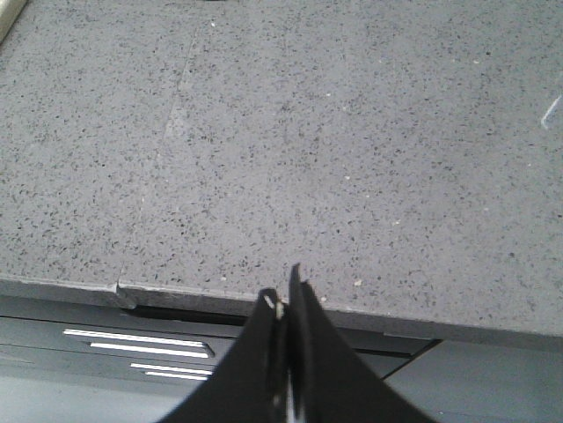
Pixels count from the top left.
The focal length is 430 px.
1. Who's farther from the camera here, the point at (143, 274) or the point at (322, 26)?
the point at (322, 26)
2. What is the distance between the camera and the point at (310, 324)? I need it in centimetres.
9.1 centimeters
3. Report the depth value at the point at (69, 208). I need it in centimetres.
27.8 centimeters
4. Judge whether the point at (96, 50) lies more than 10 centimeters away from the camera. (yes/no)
yes
